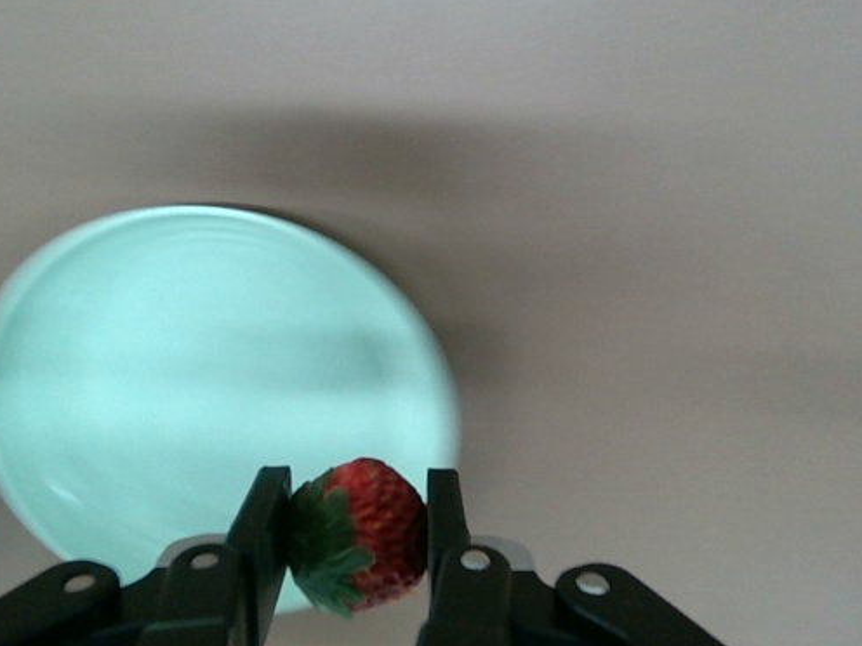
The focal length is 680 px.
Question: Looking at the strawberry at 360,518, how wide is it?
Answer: 3.1 cm

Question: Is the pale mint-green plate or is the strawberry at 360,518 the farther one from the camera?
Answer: the pale mint-green plate

